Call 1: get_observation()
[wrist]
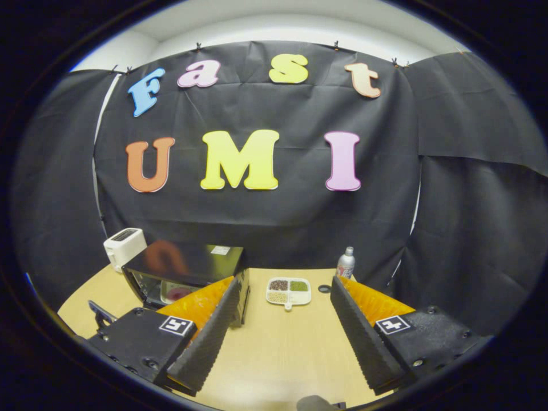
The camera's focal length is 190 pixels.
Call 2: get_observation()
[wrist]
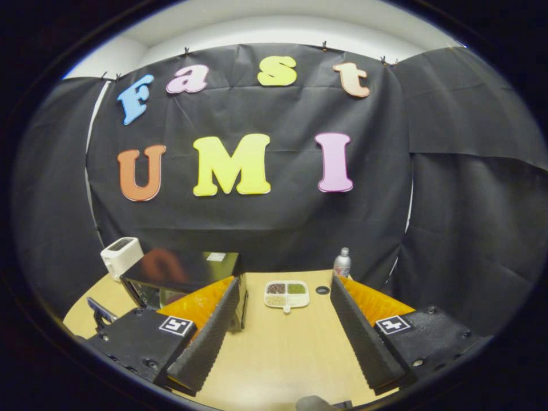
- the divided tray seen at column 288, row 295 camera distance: 54.7 centimeters
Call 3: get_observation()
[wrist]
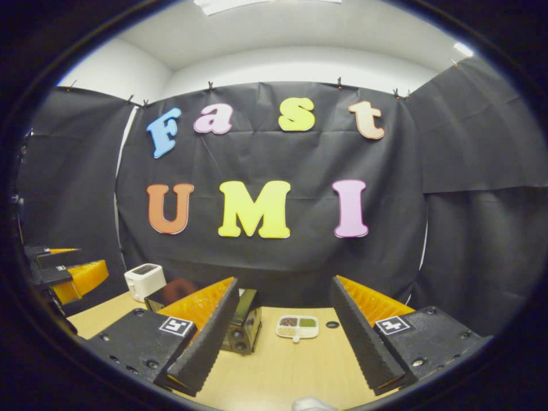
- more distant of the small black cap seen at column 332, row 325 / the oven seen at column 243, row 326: the small black cap
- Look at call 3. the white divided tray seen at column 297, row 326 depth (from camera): 52.4 centimeters
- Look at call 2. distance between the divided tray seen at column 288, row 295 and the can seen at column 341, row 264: 21.5 centimeters
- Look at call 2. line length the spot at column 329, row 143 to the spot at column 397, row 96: 57.1 centimeters
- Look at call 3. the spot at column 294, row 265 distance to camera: 76.6 centimeters
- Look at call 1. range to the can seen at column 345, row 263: 53.3 centimeters
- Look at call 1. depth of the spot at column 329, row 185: 72.4 centimeters
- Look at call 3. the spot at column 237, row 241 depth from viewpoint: 80.6 centimeters
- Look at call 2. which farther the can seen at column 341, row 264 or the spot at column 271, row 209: the spot at column 271, row 209
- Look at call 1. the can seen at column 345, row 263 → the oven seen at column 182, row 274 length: 48.4 centimeters
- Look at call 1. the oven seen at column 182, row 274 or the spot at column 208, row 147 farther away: the spot at column 208, row 147
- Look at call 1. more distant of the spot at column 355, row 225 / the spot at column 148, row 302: the spot at column 355, row 225
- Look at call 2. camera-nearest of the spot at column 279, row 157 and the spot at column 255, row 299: the spot at column 255, row 299
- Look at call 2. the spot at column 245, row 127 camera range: 69.9 centimeters
